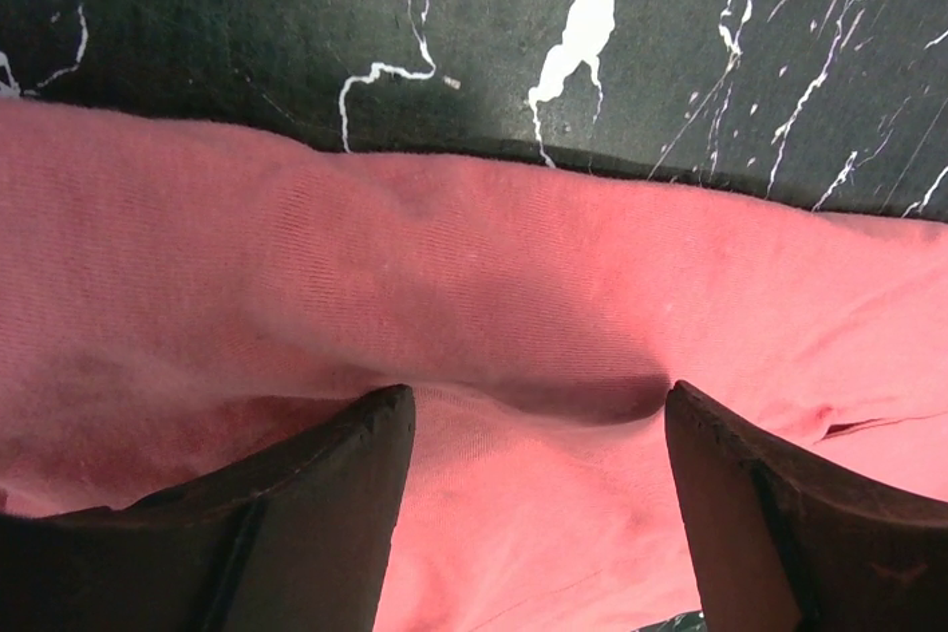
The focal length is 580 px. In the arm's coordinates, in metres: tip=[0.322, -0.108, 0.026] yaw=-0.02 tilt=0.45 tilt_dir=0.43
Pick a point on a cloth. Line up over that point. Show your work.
Cloth: at (237, 276)
Where the gripper would land: (535, 383)
Error right in the picture ≈ -0.057 m
Error up in the picture ≈ 0.049 m
Picture right, in the arm's axes = (cos(yaw), sin(yaw)) = (cos(-0.02), sin(-0.02)) = (1.000, -0.020)
Picture up, in the arm's axes = (-sin(yaw), cos(yaw)) = (0.020, 1.000)
Move = error right * picture right + error up * picture up = -0.057 * (1.000, -0.020) + 0.049 * (0.020, 1.000) = (-0.056, 0.050) m
New position = tip + move = (0.322, -0.108) + (-0.056, 0.050) = (0.266, -0.058) m
Distance to move = sqrt((-0.056)^2 + 0.050^2) = 0.075 m
Lined up before moving (within 0.02 m)? 0.075 >= 0.02, so no
